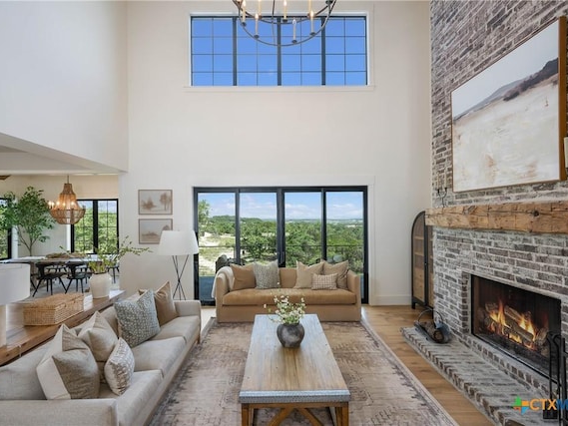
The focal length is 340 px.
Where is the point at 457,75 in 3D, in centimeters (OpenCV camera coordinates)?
(198, -157, 395)

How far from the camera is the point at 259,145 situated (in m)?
5.88

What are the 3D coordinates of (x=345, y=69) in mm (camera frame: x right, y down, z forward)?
(1097, -2556, 6108)

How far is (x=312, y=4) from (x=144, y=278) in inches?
220

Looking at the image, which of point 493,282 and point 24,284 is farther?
point 493,282

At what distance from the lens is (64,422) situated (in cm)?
175

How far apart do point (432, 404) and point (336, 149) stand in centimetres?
411

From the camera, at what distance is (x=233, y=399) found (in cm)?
287

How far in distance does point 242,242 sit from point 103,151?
2604 millimetres

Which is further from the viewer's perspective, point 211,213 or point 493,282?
point 211,213

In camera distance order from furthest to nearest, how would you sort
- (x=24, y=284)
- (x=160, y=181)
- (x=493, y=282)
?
1. (x=160, y=181)
2. (x=493, y=282)
3. (x=24, y=284)

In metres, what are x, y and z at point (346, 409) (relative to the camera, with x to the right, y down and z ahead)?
(0.42, 1.31, 2.29)

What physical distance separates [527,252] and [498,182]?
2.34ft

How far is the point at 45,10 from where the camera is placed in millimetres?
3545

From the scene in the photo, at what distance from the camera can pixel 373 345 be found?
4.06 metres

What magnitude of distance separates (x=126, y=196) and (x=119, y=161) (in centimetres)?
65

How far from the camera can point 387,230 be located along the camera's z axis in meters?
5.95

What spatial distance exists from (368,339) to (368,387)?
4.01 ft

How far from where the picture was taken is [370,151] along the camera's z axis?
592 centimetres

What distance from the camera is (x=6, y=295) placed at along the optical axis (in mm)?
2202

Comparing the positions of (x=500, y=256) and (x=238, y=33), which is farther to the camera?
(x=238, y=33)

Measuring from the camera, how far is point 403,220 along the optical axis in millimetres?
5967

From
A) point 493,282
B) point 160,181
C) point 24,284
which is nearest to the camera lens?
point 24,284
